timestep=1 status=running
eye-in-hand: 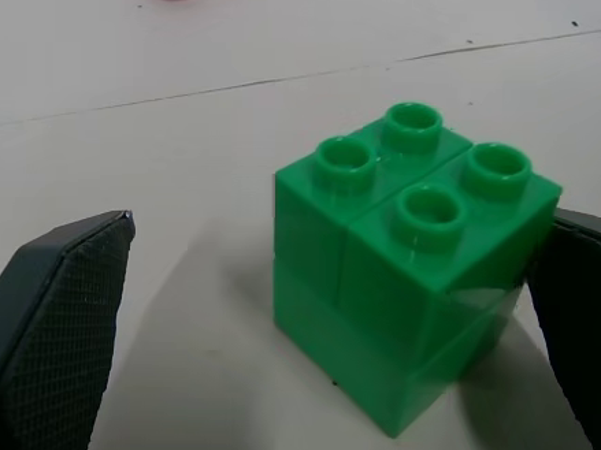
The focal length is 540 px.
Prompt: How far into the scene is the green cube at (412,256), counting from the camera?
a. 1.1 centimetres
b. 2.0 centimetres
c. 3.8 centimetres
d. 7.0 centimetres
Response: d.

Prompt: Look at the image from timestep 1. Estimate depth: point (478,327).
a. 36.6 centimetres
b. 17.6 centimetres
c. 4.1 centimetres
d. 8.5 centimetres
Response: d.

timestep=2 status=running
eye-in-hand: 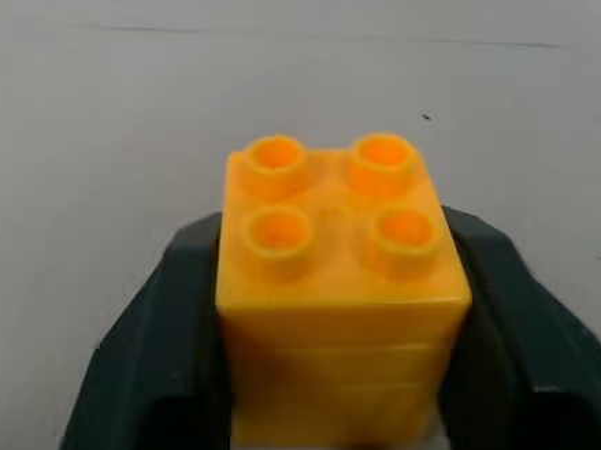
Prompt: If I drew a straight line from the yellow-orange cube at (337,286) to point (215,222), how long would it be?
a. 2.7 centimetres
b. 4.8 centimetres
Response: a.

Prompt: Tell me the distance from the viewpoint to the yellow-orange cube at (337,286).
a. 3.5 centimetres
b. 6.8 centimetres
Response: b.

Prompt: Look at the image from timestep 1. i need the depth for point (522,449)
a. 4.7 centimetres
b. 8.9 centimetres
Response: b.

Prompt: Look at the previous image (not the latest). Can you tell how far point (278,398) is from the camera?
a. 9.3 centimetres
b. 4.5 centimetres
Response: a.

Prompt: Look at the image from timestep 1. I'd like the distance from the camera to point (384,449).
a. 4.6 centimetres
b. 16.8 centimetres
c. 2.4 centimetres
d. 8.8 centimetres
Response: d.

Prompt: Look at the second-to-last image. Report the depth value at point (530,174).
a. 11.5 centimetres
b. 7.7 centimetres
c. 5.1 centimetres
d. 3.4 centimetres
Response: b.

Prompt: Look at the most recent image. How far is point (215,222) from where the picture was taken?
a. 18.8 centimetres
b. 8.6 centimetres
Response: b.

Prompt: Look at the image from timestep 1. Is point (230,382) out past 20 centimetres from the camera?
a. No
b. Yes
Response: a.

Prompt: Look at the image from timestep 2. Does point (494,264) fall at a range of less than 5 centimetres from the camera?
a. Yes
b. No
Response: b.

